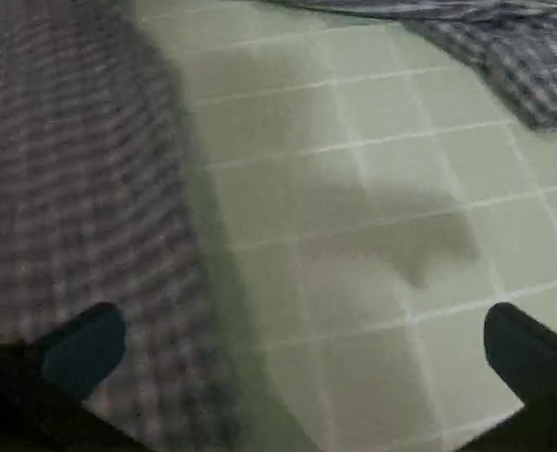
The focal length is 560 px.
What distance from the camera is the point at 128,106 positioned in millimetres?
270

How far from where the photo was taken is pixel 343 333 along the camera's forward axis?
0.669 feet

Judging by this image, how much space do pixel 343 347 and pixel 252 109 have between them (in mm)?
134

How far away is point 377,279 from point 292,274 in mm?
34

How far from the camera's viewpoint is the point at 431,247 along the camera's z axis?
22.3 centimetres

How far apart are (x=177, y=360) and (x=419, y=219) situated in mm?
115

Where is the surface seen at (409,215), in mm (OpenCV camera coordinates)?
(55, -4, 234)

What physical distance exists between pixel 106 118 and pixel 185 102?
0.142 ft

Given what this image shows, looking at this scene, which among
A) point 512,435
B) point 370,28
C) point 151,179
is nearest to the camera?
point 512,435

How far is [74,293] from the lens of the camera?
0.208 meters

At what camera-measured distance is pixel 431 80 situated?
0.285 meters

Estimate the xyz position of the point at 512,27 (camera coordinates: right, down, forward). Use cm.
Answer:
(13.6, -11.5, 29.2)

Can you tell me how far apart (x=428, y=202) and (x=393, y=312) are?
0.057 meters

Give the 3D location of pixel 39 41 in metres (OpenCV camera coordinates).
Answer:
(-0.145, -0.107, 0.301)

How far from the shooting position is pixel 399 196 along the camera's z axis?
0.787 feet

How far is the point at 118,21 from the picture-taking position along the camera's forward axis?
0.314 m

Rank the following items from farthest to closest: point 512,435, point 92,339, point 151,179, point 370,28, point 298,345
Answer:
1. point 370,28
2. point 151,179
3. point 298,345
4. point 92,339
5. point 512,435

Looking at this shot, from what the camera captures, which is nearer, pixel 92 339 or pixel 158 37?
pixel 92 339

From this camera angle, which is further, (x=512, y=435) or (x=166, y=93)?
(x=166, y=93)

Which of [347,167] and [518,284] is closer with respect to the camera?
[518,284]

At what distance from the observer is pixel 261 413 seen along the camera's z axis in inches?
7.40

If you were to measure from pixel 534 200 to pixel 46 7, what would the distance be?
0.312 meters

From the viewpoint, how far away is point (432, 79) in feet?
0.934
